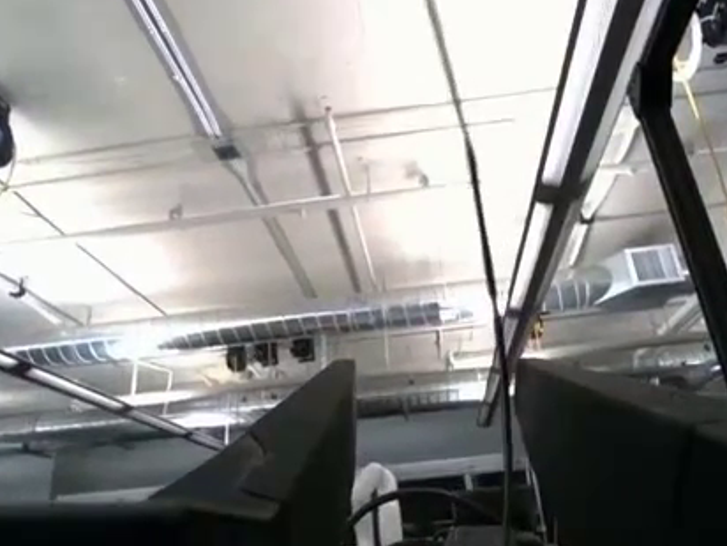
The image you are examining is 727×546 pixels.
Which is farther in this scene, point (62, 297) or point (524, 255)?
point (62, 297)

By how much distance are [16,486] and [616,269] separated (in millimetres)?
5717

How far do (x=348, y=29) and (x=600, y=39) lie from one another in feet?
4.13

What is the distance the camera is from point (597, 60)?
58.09 inches

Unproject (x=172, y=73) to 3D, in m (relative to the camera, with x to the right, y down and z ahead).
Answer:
(-0.837, -0.873, 2.560)

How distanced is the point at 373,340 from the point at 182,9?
312.8 cm

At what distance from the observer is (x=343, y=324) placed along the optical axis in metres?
4.43

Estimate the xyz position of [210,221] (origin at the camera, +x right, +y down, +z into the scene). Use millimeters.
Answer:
(-920, -308, 3514)

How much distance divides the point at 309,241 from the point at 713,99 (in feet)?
8.02

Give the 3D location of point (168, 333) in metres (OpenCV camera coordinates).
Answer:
(-1.505, 0.467, 4.484)

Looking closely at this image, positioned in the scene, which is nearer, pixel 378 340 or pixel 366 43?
pixel 366 43

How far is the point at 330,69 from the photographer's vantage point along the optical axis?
2590 millimetres

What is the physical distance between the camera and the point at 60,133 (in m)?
2.91

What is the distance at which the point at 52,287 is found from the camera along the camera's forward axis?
4.12 m

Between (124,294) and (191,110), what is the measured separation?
1965 mm

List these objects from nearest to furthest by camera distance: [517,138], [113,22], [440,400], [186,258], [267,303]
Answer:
1. [113,22]
2. [517,138]
3. [186,258]
4. [267,303]
5. [440,400]

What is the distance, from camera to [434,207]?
3.51m

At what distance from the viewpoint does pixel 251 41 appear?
8.034ft

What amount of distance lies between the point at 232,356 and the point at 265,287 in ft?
3.40

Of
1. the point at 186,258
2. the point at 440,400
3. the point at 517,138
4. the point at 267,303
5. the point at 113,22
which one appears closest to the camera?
the point at 113,22

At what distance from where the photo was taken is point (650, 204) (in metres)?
3.58

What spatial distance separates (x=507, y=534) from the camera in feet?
1.10
